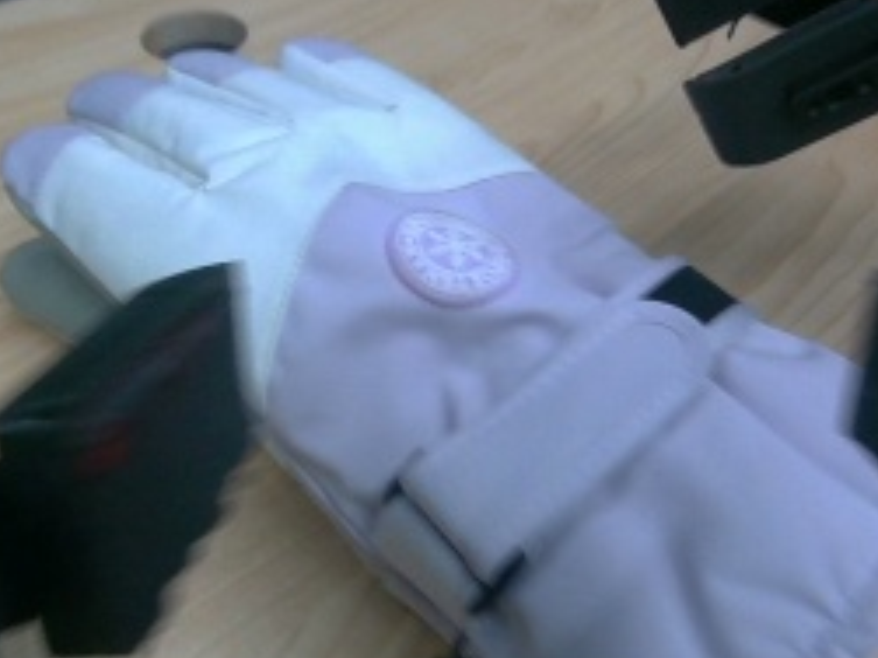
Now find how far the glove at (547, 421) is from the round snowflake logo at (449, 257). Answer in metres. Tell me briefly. It comes to 0.043 m.
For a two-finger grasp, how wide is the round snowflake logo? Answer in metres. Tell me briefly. 0.028 m or so.
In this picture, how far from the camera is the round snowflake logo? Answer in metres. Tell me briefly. Roughly 0.168 m from the viewpoint.
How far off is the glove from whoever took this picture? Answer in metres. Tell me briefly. That's 0.151 m.
